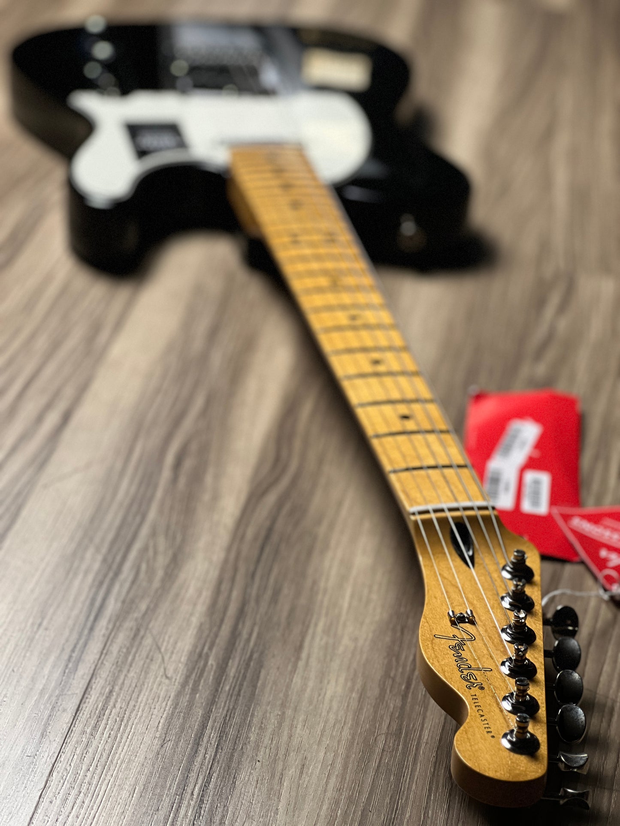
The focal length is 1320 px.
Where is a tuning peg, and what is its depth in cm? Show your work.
Location: (570, 798)
Opposite edges: (543, 795), (588, 800)
Size in pixels = √((588 − 543)² + (800 − 795)²) = 45 px
Real size ≈ 2.0 cm
Distance from the camera = focal length × real size ÷ size in pixels = 1320 × 2.0 ÷ 45 = 58.7 cm
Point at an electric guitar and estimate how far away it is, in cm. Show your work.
Location: (297, 209)
Opposite edges: (158, 30), (586, 804)
Size in pixels = √((586 − 158)² + (804 − 30)²) = 884 px
Real size ≈ 57.0 cm
Distance from the camera = focal length × real size ÷ size in pixels = 1320 × 57.0 ÷ 884 = 85.1 cm
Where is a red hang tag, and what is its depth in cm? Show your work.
Location: (527, 461)
Opposite edges: (509, 393), (554, 557)
Size in pixels = √((554 − 509)² + (557 − 393)²) = 170 px
Real size ≈ 9.6 cm
Distance from the camera = focal length × real size ÷ size in pixels = 1320 × 9.6 ÷ 170 = 74.5 cm
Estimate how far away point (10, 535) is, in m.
0.68
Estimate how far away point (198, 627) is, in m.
0.65
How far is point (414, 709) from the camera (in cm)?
62.8
